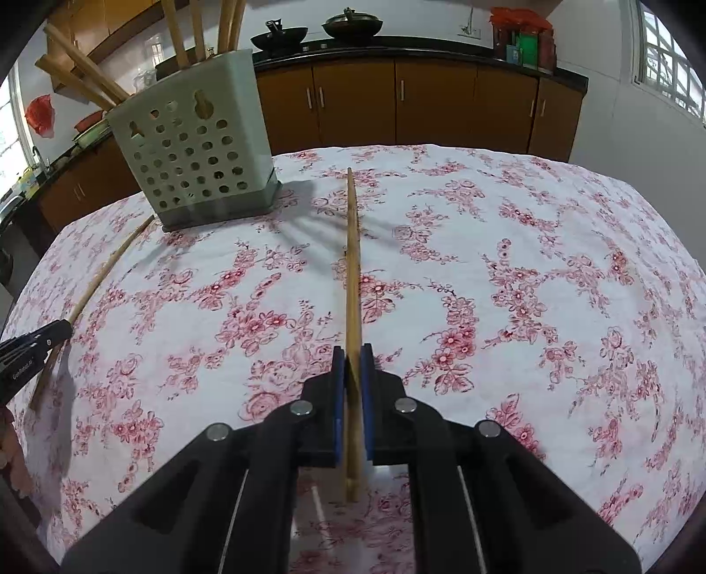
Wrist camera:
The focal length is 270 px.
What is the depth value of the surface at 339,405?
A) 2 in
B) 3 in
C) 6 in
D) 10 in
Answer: B)
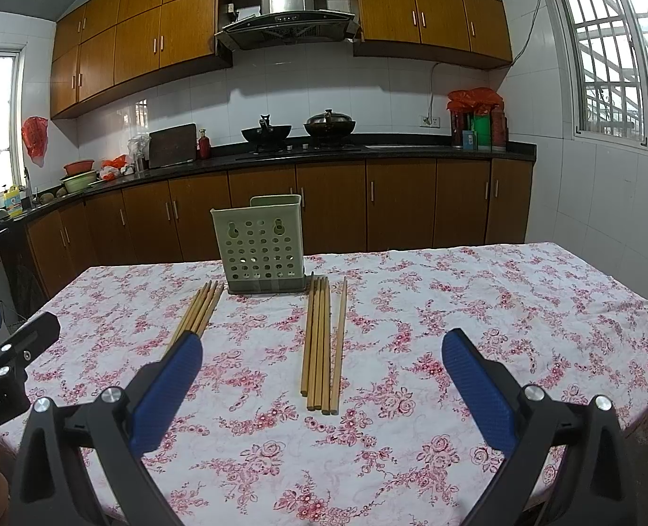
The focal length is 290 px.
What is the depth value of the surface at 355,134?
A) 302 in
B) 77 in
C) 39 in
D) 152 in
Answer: B)
